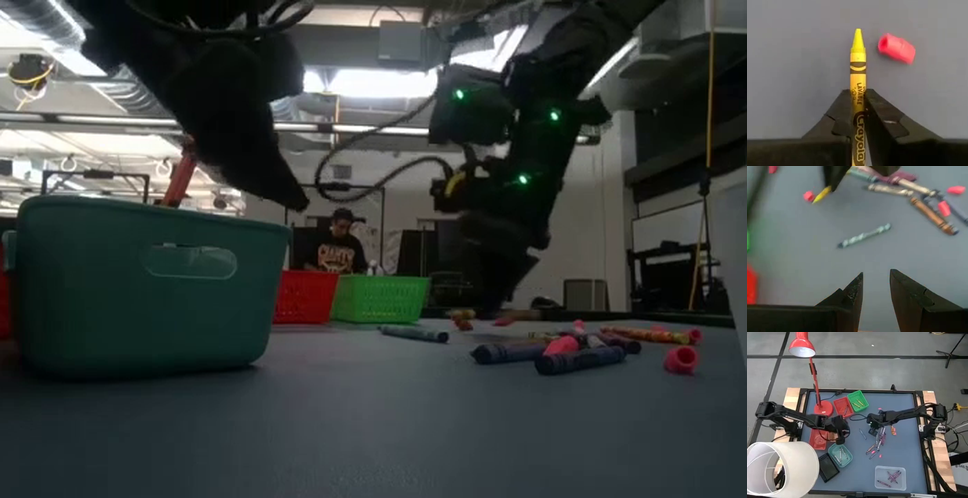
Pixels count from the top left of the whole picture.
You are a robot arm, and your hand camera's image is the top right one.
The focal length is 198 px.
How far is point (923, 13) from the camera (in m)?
0.127
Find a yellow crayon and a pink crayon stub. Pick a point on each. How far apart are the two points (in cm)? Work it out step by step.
Yellow crayon: at (857, 66), depth ≈ 10.3 cm
Pink crayon stub: at (896, 49), depth ≈ 11.6 cm
Difference across the image ≈ 2.6 cm
Depth difference = 11.6 - 10.3 = 1.3 cm
Straight-line distance = √(difference across the image² + depth difference²) = √(2.6² + 1.3²) = 2.9 cm
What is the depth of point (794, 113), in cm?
11.8
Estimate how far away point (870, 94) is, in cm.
9.7
